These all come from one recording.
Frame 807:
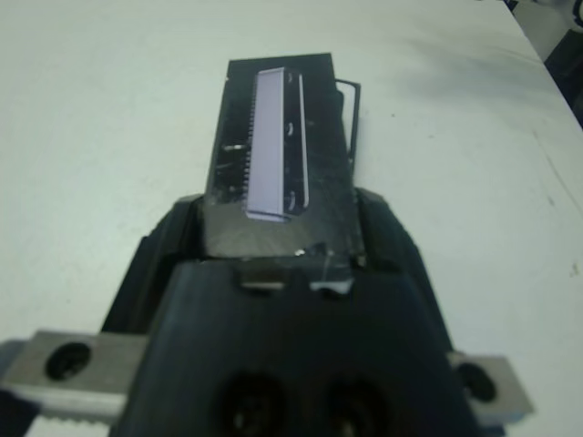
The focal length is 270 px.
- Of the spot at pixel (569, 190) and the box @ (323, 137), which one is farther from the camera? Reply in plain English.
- Between the box @ (323, 137) and the spot at pixel (569, 190), the greater distance from the camera belongs to the spot at pixel (569, 190).
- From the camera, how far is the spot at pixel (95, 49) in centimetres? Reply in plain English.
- From the viewpoint of this photo, the spot at pixel (95, 49) is 22.1cm away.
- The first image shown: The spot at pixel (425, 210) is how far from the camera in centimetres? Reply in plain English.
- Measured from the camera, the spot at pixel (425, 210) is 16.1cm away.
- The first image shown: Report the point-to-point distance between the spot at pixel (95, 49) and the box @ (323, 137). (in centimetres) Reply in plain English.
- As the crow flies, the spot at pixel (95, 49) to the box @ (323, 137) is 23.2cm.
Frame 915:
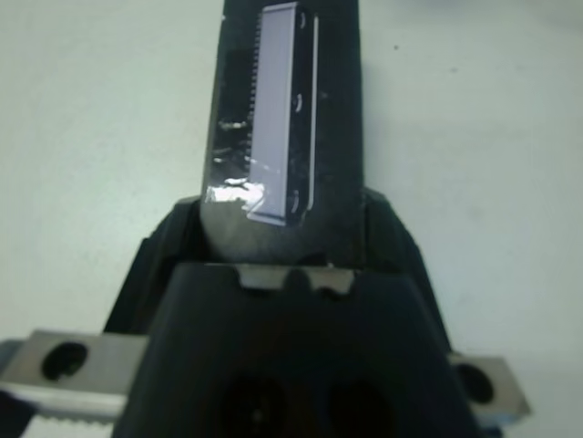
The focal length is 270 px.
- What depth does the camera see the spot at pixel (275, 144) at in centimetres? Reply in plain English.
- Along the camera's viewing axis, the spot at pixel (275, 144) is 9.7cm out.
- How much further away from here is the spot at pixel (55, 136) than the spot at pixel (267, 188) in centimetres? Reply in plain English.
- The spot at pixel (55, 136) sits deeper in the scene than the spot at pixel (267, 188), by 6.6cm.
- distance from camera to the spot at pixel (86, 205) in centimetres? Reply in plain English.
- From the viewpoint of this photo, the spot at pixel (86, 205) is 14.4cm away.
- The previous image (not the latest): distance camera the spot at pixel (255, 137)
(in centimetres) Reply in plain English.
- Seen from the camera, the spot at pixel (255, 137) lies at a depth of 10.8cm.
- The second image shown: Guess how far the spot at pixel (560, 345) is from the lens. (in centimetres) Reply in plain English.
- The image puts the spot at pixel (560, 345) at a depth of 10.8cm.
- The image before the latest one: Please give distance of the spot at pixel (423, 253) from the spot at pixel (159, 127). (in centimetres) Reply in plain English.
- The actual distance between the spot at pixel (423, 253) and the spot at pixel (159, 127) is close to 18.0cm.
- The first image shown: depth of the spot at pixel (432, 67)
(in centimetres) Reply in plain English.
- The spot at pixel (432, 67) appears at a camera distance of 25.5cm.
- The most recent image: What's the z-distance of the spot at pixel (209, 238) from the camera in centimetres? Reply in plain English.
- The range from the camera to the spot at pixel (209, 238) is 9.1cm.
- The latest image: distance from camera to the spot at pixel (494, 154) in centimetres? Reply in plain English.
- The estimated depth of the spot at pixel (494, 154) from the camera is 13.6cm.
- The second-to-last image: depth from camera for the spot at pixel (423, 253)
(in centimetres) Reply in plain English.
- Relative to the camera, the spot at pixel (423, 253) sits at a depth of 14.4cm.
